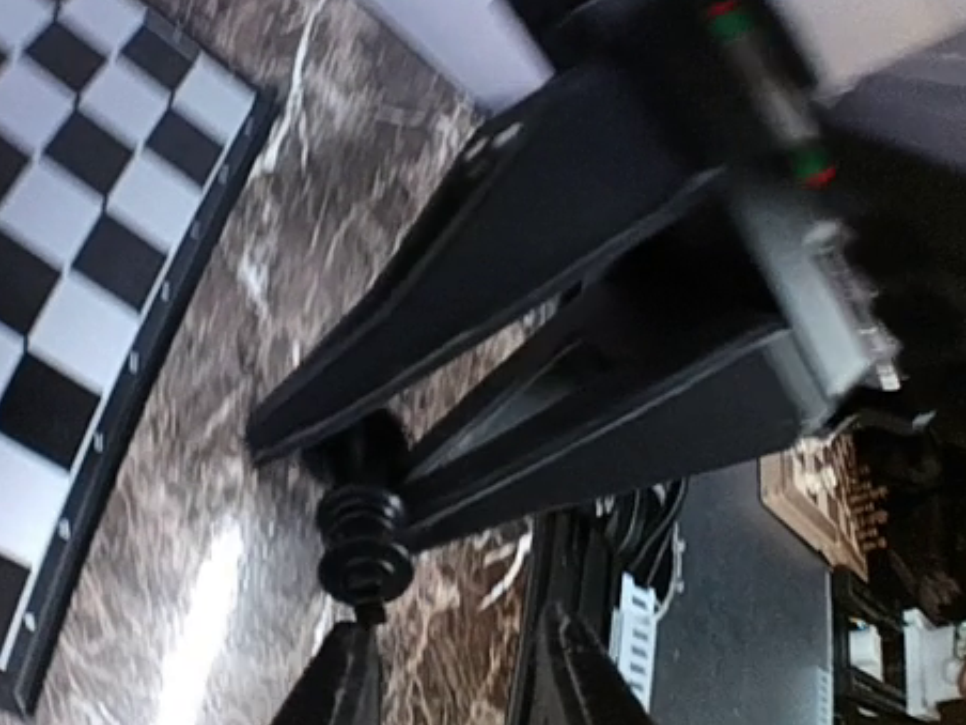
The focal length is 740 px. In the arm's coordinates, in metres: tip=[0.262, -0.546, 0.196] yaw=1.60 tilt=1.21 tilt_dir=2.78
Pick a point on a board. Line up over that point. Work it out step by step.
Board: at (16, 157)
Going straight down, the gripper lands at: (82, 656)
Gap right in the image ≈ -0.072 m
Gap up in the image ≈ 0.154 m
Image right, in the arm's axes = (cos(yaw), sin(yaw)) = (cos(1.60), sin(1.60)) = (-0.029, 1.000)
Image up, in the arm's axes = (-sin(yaw), cos(yaw)) = (-1.000, -0.029)
Move = gap right × image right + gap up × image up = -0.072 × (-0.029, 1.000) + 0.154 × (-1.000, -0.029) = (-0.152, -0.076) m
Goal = tip + move = (0.262, -0.546) + (-0.152, -0.076) = (0.110, -0.622) m
Distance to move = √((-0.152)² + (-0.076)²) = 0.170 m
Lined up before moving (within 0.02 m)? 0.170 ≥ 0.02, so no
